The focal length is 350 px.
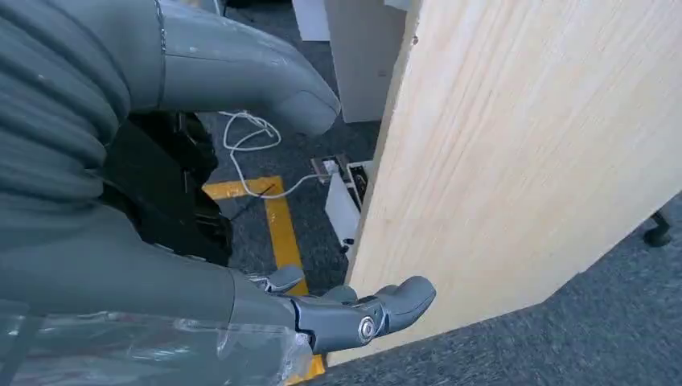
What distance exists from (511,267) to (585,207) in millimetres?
162

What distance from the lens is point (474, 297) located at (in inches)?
27.14

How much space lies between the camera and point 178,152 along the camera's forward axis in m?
0.48

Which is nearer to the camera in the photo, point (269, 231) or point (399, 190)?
point (399, 190)

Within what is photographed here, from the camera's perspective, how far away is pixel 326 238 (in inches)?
38.62

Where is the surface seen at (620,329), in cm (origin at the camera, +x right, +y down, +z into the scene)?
(70.9, 34.0, 87.6)

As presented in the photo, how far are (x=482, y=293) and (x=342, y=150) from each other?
27.76 inches

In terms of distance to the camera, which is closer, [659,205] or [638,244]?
[659,205]

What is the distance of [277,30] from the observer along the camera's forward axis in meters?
1.71

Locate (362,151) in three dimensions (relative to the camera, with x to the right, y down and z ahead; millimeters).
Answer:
(74, -157, 1242)

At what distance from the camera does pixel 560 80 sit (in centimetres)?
30.7

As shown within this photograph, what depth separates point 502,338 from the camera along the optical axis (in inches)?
32.16

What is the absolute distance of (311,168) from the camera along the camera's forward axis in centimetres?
114.6

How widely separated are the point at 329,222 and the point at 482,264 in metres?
0.52

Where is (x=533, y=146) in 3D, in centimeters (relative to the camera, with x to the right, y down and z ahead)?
(20.5, -5.2, 36.9)

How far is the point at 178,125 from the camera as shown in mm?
471

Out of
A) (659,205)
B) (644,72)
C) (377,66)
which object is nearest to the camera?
(644,72)

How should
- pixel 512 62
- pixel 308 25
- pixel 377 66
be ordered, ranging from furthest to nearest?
pixel 308 25 → pixel 377 66 → pixel 512 62

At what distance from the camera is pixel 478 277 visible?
2.017ft

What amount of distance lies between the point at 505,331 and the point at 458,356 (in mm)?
144

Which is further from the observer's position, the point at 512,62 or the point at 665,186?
the point at 665,186

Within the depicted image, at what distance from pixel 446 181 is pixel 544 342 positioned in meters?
0.69

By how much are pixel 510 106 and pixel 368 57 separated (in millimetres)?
922
